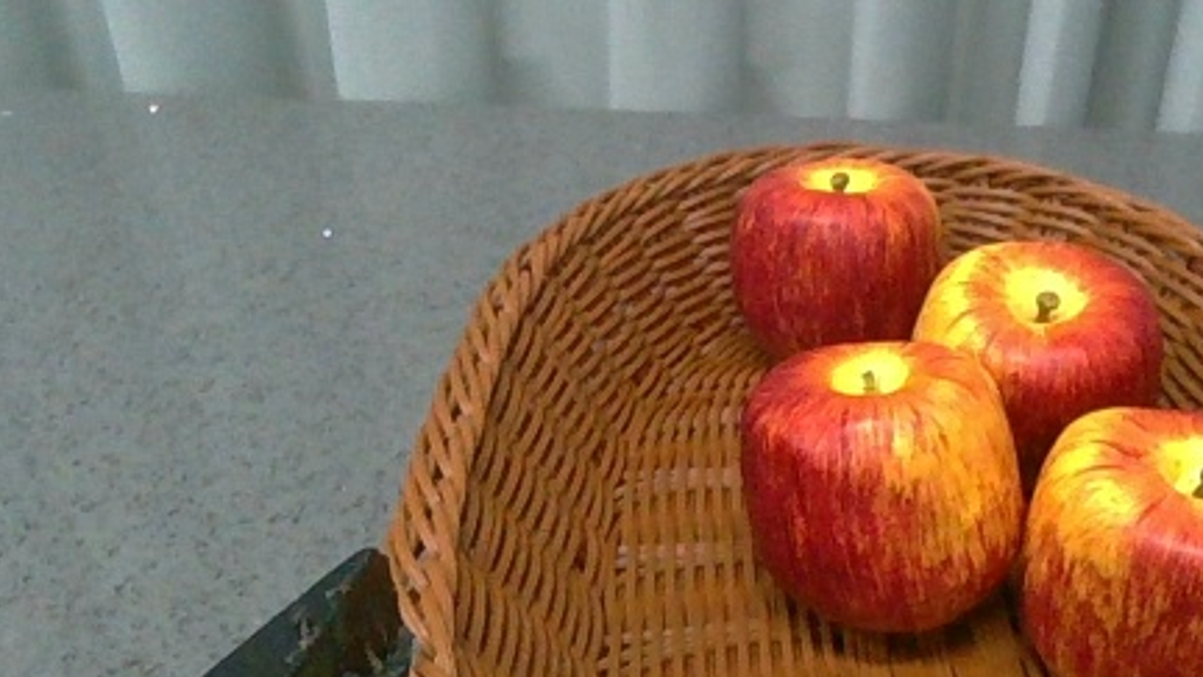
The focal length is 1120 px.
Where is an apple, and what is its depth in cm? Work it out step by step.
Pixel: (884, 486)
Edge pixels: (882, 344), (882, 631)
Span in pixels = 631 - 344 = 287 px
Physical span ~ 6.9 cm
Distance from the camera = focal length * physical span / span in pixels = 1120 * 6.9 / 287 = 26.9 cm
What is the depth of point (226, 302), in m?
0.451
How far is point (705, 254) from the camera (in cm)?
40.2
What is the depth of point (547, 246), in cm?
34.8
